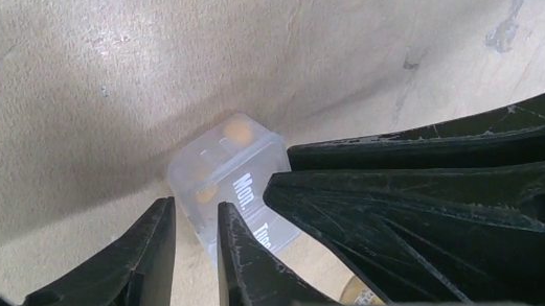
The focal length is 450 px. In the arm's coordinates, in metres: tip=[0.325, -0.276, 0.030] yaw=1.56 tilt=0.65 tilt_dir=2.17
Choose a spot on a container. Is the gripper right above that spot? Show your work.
Container: pixel (223, 167)
Where the gripper would land: (188, 198)
Gap right in the image: about 0.013 m
Gap up in the image: about 0.010 m
Image right, in the arm's axes = (cos(yaw), sin(yaw)) = (cos(1.56), sin(1.56)) = (0.011, 1.000)
Image up, in the arm's axes = (-sin(yaw), cos(yaw)) = (-1.000, 0.011)
Move = gap right * image right + gap up * image up = 0.013 * (0.011, 1.000) + 0.010 * (-1.000, 0.011) = (-0.010, 0.013) m
Target = tip + move = (0.325, -0.276) + (-0.010, 0.013) = (0.315, -0.263) m
Length of the move = sqrt((-0.010)^2 + 0.013^2) = 0.016 m
Lined up (within 0.02 m)? 0.016 < 0.02, so yes
